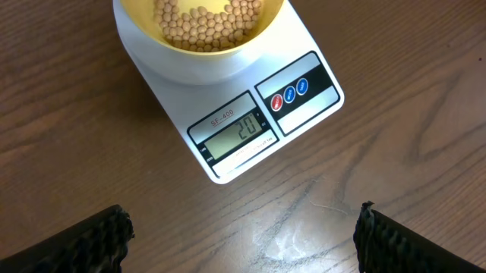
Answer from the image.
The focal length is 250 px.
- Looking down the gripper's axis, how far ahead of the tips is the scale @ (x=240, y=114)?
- about 5.5 inches
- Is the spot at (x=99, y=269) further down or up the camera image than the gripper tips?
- down
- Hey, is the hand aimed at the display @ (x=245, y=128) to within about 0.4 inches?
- no
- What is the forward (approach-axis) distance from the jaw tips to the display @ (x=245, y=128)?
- about 5.4 inches
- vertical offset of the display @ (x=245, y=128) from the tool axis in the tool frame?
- 0.8 inches down
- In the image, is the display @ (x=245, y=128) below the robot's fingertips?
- no
